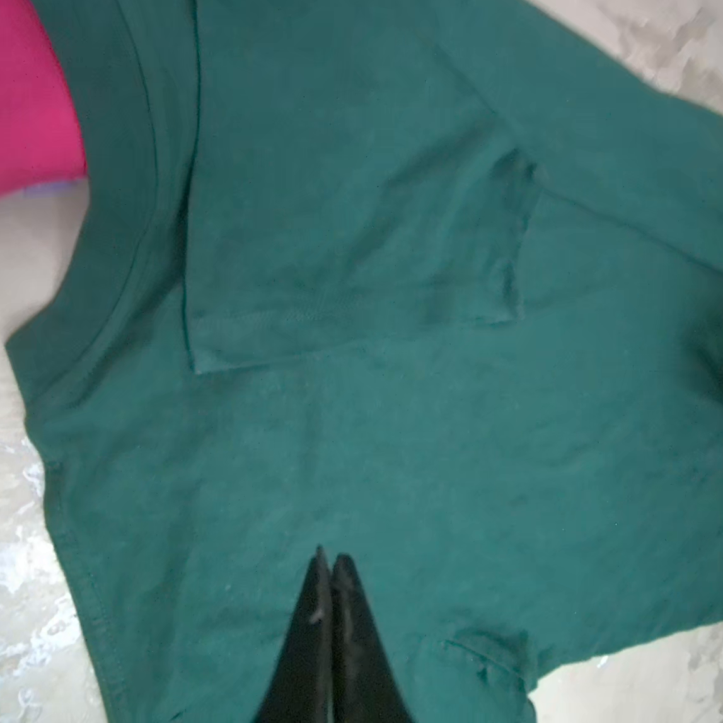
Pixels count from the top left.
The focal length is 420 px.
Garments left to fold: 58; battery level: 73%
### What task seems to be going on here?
The gripper seems to be folding or handling a piece of clothing.

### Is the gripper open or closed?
Closed, or nearly so

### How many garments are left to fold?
58 garments

### Does the point at pixel (115, 162) sit on the left-hand side of the gripper in this picture? Return JSON.
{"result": true}

### What forward distance along the gripper's pointing direction separates the fingertips from the point at pixel (115, 162)? [centimetres] Return JSON.
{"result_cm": 11.0}

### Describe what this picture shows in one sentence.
A green garment lies partly folded on a pale, mottled surface, with dark gripper tips at the bottom of the view and a bright pink item in the top left corner.

